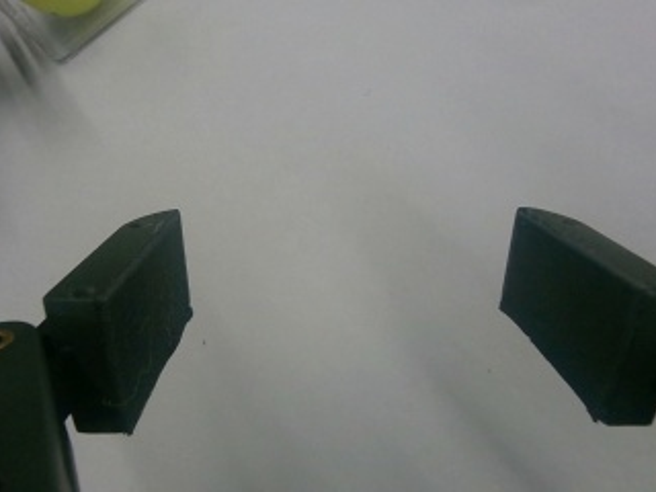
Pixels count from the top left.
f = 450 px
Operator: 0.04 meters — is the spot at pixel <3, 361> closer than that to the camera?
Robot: No.
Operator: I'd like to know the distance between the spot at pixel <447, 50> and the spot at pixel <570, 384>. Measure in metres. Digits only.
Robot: 0.181
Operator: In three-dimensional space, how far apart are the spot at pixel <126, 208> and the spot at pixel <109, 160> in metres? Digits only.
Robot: 0.037
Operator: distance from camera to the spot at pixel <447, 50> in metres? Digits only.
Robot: 0.217
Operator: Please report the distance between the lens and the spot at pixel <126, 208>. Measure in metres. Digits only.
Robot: 0.227
